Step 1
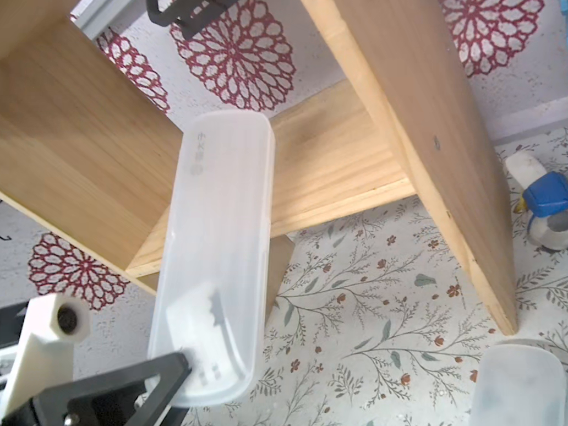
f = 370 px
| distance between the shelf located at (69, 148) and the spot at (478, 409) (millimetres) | 497 |
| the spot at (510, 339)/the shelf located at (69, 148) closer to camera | spot at (510, 339) |
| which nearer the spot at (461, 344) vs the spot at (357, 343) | spot at (461, 344) |
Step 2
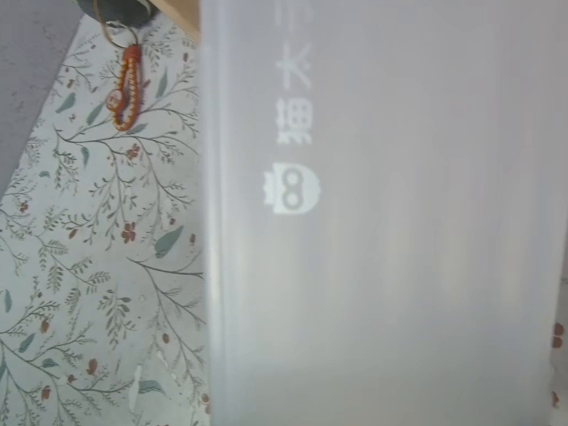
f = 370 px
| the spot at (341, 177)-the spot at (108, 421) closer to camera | spot at (341, 177) |
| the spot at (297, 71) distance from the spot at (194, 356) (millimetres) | 248 |
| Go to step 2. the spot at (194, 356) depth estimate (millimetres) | 279 |
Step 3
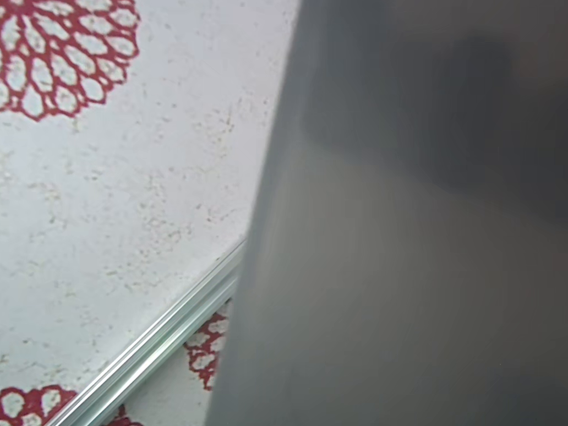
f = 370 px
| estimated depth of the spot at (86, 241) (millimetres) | 408 |
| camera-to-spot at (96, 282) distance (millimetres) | 415 |
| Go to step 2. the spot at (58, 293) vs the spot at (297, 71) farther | spot at (58, 293) |
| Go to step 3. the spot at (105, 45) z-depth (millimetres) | 387 |
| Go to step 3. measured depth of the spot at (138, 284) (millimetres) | 424 |
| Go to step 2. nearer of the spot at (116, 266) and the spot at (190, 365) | spot at (190, 365) |
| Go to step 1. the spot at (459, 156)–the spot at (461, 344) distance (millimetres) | 191 |
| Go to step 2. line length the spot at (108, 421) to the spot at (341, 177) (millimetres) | 316 |
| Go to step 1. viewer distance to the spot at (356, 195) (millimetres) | 263 |
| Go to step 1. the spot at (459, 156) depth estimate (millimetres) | 284 |
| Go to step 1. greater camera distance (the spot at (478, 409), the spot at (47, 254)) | spot at (47, 254) |
